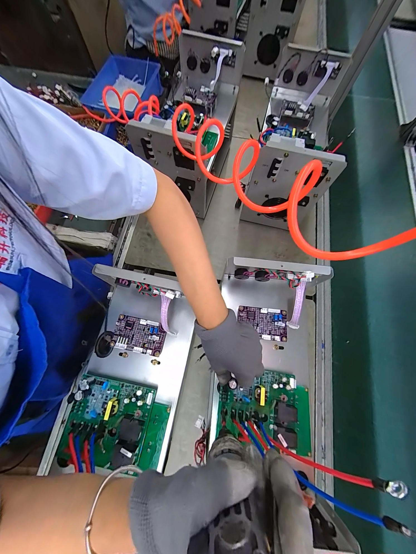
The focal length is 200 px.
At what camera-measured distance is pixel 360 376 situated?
515 millimetres

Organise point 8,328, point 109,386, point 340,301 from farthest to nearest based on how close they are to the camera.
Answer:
point 340,301 → point 109,386 → point 8,328

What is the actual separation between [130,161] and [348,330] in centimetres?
66.4

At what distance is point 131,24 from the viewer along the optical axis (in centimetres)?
79.3

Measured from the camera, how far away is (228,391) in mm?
344

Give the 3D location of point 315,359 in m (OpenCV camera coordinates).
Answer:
(0.302, 0.232, 0.551)

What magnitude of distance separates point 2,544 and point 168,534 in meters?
0.17

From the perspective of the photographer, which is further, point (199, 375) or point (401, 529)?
point (199, 375)

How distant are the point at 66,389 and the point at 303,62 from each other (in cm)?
98.7

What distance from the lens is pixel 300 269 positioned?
12.59 inches

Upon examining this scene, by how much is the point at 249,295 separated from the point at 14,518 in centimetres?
44.3

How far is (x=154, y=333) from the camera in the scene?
362 mm

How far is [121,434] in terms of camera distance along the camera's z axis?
309 millimetres

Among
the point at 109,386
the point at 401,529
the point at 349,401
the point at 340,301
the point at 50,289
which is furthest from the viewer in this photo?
the point at 340,301

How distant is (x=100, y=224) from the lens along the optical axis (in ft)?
2.08

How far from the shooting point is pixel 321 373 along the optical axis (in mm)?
541

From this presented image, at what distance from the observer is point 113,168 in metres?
0.21

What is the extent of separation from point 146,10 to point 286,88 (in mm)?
629

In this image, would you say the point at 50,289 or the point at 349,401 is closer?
the point at 50,289

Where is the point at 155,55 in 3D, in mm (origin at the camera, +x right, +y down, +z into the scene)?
(-219, -921, 814)

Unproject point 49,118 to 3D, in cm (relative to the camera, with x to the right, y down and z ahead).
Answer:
(-14.1, -14.2, 17.5)

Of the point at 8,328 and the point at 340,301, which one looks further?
the point at 340,301

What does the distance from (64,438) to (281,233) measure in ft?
2.34
